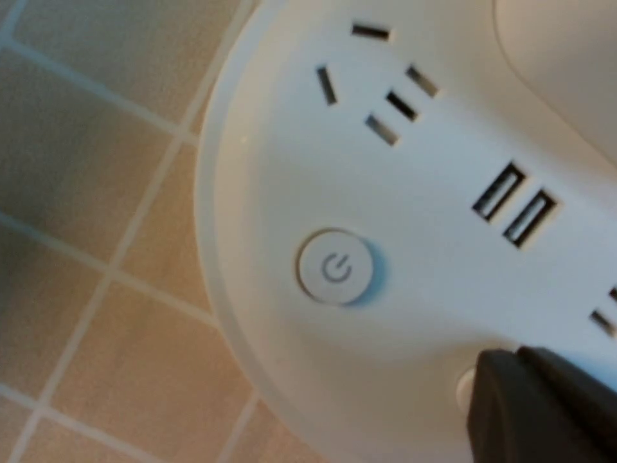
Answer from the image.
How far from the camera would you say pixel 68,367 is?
Approx. 14.5 cm.
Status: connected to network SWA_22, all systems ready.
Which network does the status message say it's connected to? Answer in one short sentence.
It is connected to network SWA_22.
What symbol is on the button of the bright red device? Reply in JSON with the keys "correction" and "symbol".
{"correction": "The device is white, not bright red.", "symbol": "power"}
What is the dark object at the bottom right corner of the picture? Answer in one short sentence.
It is a black finger of the gripper.
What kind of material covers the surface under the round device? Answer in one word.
Tile
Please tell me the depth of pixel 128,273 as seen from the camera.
Approx. 14.4 cm.
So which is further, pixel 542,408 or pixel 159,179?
Pixel 159,179.
